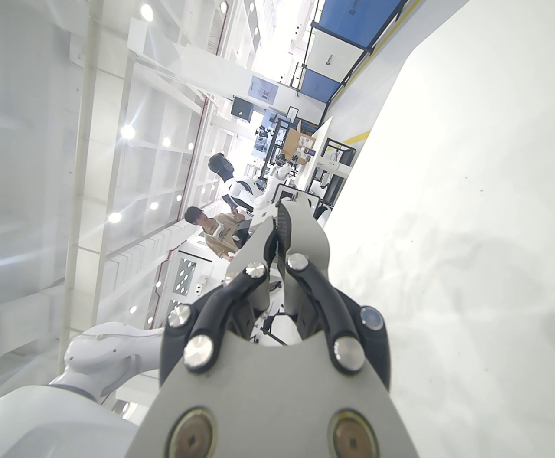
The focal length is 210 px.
Pick the nearer of the table @ column 455, row 173 and the surface at column 474, row 437.
Answer: surface at column 474, row 437
Is the surface at column 431, row 387 set back farther from the camera than the surface at column 130, row 59? Yes or no?
Answer: No
What's farther from the viewpoint: the surface at column 90, row 428 or the surface at column 166, row 189?
Answer: surface at column 166, row 189
Depth of the surface at column 135, row 207 from the viewer, in feet? Number only.
Answer: 13
What's the straight distance from the surface at column 130, row 59 over to the table @ column 455, row 173, in feet? Number only.
Answer: 13
Tell me the distance from the camera to the surface at column 386, row 44. Use feet. Number only.
Answer: 7
Between the surface at column 166, row 189 and the surface at column 474, row 437, what's the distance, in feet? Number only.
Answer: 18
